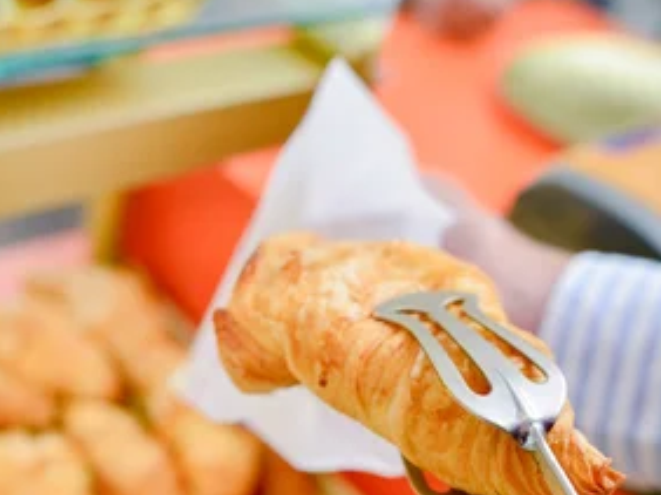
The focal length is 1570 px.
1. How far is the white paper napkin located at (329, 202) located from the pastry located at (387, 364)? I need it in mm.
132mm
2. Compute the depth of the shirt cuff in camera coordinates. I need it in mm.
680mm
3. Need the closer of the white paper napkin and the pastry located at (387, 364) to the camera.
The pastry
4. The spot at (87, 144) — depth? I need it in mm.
769mm
